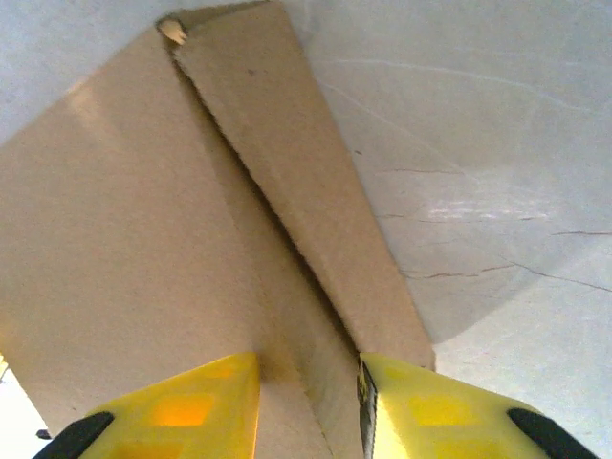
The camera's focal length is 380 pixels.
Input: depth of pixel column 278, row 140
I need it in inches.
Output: Pixel column 278, row 140 sits about 3.5 in away.
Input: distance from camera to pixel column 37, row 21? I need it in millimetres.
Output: Approximately 131 mm.
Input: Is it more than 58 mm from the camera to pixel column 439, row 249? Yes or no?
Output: yes
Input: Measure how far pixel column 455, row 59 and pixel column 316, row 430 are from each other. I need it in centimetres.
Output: Close to 9.9 cm.
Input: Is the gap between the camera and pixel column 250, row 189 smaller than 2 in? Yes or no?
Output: no
